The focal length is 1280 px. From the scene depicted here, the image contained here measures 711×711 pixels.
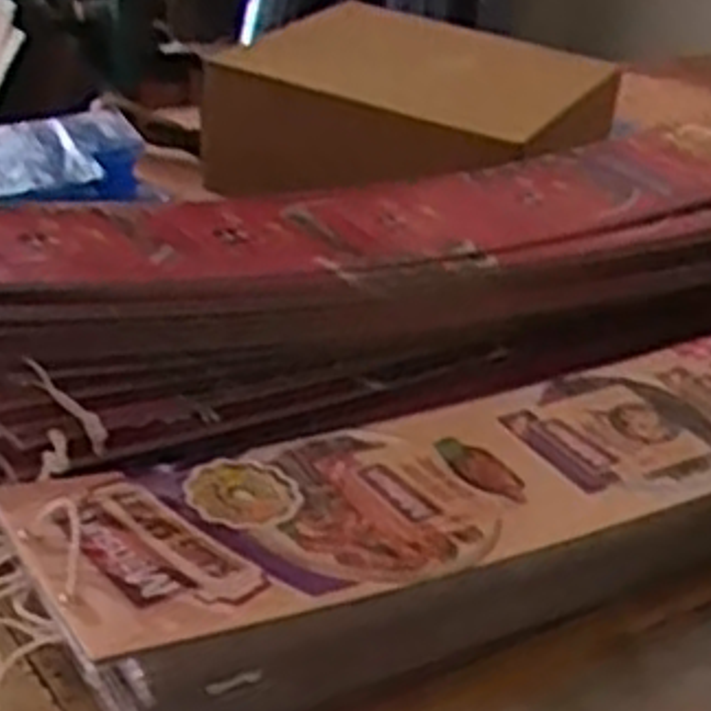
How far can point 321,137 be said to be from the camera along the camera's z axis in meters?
0.885

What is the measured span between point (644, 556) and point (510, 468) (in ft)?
0.257

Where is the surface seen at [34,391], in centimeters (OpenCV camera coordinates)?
(-15.0, 1.7, 60.6)

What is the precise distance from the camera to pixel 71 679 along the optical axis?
0.553 m

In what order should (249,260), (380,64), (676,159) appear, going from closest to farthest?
(249,260) < (676,159) < (380,64)

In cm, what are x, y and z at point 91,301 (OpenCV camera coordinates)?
(-12.4, -2.5, 61.0)

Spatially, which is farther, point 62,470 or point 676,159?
point 676,159

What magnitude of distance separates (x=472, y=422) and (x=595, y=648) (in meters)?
0.137

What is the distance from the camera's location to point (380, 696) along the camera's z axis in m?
0.548

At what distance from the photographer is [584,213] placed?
0.813 meters

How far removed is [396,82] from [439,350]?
445 mm

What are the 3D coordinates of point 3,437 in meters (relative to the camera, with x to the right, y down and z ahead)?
(-0.162, 0.038, 0.598)

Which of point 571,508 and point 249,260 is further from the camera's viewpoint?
point 249,260

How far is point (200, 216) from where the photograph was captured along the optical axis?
725 millimetres

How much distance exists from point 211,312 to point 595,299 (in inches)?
10.03

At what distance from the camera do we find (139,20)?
2.792m

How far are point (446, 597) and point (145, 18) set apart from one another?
2.428 m

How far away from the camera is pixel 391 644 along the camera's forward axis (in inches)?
21.21

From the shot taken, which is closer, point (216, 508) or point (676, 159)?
point (216, 508)

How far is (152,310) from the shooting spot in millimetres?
634

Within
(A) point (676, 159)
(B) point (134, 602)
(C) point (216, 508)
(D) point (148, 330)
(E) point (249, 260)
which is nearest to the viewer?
(B) point (134, 602)

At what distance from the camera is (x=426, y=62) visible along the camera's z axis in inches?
45.47

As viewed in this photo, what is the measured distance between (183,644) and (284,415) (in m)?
0.214
